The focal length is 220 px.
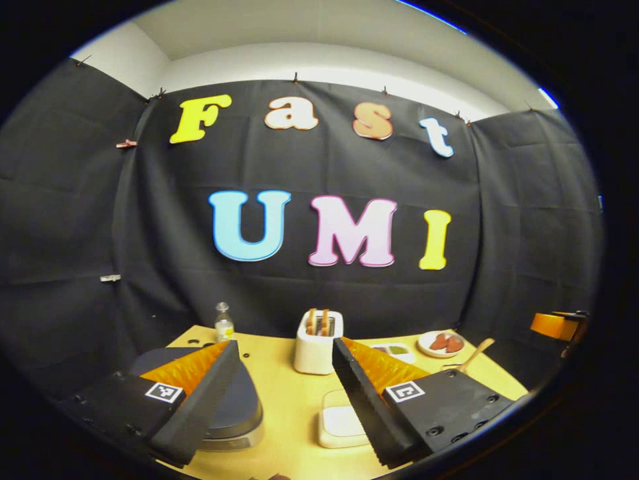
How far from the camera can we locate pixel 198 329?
2.354 ft

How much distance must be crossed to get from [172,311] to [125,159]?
3.046 feet

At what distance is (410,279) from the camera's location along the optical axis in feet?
2.613

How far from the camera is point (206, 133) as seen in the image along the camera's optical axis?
76.1cm

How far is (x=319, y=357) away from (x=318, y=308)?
27.5 centimetres

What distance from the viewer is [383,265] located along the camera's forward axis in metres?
0.784

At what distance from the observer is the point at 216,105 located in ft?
2.528

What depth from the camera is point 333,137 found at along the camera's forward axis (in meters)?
0.787

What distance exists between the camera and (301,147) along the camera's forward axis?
78.3 centimetres

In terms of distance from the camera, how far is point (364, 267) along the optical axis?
30.65 inches

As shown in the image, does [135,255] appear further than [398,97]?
No

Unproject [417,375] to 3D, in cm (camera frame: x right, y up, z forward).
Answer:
(4.7, -6.8, 7.0)

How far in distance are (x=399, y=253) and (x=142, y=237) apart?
112.1 centimetres

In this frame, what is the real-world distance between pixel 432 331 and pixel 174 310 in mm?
1187

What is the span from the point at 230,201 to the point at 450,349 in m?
1.033

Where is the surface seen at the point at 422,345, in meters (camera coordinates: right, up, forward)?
(0.379, -0.411, 0.601)

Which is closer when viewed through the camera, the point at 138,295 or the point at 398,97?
the point at 138,295

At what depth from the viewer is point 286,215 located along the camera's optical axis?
30.40 inches

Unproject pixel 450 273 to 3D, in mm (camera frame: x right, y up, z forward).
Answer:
(600, -162, 823)

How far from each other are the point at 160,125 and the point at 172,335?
1232 millimetres
